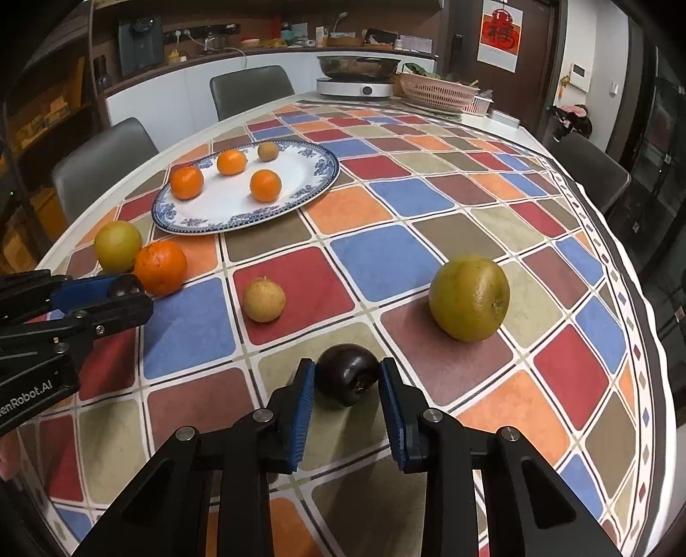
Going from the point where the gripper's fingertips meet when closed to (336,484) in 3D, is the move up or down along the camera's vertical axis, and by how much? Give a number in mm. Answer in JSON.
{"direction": "down", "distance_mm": 51}

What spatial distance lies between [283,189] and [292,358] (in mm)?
182

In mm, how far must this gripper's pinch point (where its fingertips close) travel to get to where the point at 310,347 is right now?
28

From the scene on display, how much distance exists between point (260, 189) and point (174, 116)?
40.78 inches

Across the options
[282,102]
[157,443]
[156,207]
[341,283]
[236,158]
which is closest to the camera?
[157,443]

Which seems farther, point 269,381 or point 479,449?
point 269,381

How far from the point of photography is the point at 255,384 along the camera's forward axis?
0.130 m

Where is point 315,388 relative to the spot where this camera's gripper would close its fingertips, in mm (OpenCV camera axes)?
(-17, 12, 1)

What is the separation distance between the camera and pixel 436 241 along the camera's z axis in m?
0.207

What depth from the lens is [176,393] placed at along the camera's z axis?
0.121 m

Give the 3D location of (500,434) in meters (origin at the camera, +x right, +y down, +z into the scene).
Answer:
(0.047, 0.043, 0.063)

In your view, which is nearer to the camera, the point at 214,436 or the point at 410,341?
the point at 214,436

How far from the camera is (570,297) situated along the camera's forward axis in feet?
0.577

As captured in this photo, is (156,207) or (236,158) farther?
(236,158)

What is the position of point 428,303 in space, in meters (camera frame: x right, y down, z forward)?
(0.053, 0.005, 0.167)

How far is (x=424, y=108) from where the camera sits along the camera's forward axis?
0.583 m

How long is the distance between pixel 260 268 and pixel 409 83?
69.8 centimetres

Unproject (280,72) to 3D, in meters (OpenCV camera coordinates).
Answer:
(-0.270, -0.903, 0.761)

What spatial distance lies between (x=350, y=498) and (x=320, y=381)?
0.060 metres

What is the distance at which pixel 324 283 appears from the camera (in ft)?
0.573

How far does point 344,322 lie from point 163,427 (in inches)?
4.97

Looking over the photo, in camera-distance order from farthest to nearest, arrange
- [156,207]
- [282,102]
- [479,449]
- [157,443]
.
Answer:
[282,102] > [156,207] > [157,443] > [479,449]

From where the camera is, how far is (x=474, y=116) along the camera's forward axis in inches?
26.56

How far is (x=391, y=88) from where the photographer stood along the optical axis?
0.627 m

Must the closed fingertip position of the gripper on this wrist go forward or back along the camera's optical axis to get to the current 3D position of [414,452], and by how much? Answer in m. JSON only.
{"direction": "back", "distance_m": 0.065}

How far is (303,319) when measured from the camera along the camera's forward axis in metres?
0.157

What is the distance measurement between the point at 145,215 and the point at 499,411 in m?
0.384
